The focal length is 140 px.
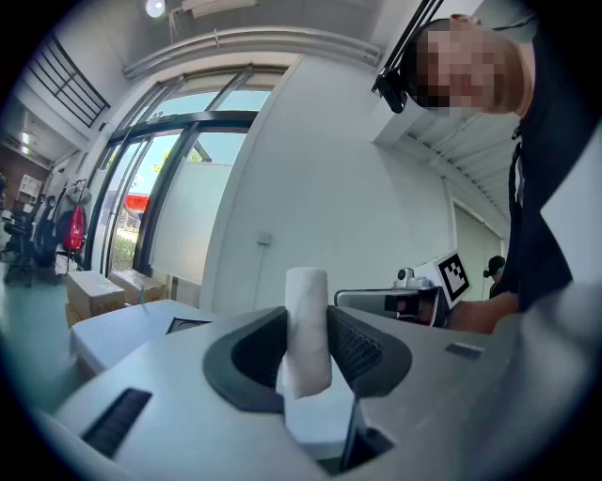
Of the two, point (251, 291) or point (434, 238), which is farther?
point (434, 238)

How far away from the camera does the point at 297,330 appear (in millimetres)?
90

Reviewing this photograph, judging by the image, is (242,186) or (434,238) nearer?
(242,186)

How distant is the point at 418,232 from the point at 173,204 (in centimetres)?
242.5

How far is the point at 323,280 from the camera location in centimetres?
10.3

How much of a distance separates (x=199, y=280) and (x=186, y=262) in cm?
22.4

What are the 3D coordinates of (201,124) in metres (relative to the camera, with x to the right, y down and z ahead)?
(-1.262, -1.446, 1.256)

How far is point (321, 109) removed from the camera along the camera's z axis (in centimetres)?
114.3

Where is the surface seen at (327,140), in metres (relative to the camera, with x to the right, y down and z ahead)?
(0.219, -0.870, 1.085)

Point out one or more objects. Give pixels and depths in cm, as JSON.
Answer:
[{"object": "white cylinder", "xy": [308, 329], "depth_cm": 8.9}]

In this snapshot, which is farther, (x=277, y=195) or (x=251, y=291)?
(x=277, y=195)

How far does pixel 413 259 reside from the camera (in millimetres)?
1017

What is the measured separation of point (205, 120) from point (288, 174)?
1.48m

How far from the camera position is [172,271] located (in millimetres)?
1114

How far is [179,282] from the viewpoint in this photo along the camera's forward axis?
133.6cm

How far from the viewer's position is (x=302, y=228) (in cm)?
95.9

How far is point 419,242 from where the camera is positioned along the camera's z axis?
104.8cm

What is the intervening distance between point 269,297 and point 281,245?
349 mm
